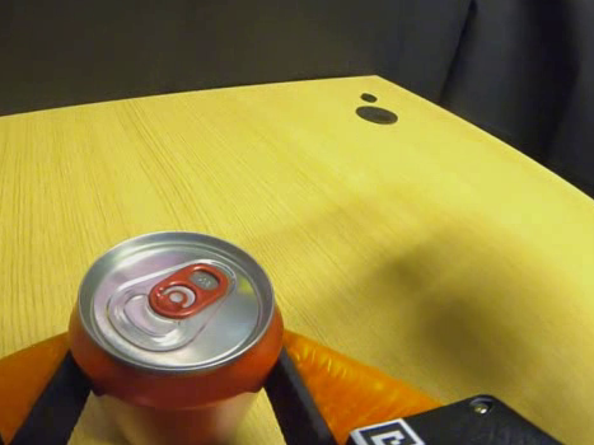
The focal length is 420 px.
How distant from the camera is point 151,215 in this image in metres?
0.29

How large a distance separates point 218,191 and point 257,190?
0.110 feet

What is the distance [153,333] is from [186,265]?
0.03 meters

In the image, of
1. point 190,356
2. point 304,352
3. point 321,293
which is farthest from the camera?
point 321,293

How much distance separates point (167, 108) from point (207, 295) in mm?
374

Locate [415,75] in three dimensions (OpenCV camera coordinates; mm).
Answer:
(227, -281, 669)

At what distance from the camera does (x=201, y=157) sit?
0.36 metres

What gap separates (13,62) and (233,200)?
0.28m

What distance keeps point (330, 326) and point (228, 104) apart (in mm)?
323

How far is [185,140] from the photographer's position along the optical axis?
37.6 cm

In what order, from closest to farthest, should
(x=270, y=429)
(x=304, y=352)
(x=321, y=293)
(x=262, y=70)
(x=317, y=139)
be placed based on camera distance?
(x=304, y=352) → (x=270, y=429) → (x=321, y=293) → (x=317, y=139) → (x=262, y=70)

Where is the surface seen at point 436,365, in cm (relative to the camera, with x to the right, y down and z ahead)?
(9.3, 10.1, 23.2)

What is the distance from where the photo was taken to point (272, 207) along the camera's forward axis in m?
0.32

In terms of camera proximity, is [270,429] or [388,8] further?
[388,8]

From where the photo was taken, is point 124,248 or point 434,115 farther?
point 434,115

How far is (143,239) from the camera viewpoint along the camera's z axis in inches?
4.59

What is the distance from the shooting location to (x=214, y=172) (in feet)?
1.13

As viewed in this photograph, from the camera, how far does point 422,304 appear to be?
269 mm

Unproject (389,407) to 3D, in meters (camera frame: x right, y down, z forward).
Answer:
(0.030, 0.059, 0.102)

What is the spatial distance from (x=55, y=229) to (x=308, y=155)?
24.5cm

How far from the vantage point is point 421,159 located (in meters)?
0.43

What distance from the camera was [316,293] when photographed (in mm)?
262

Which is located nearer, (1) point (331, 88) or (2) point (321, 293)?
(2) point (321, 293)
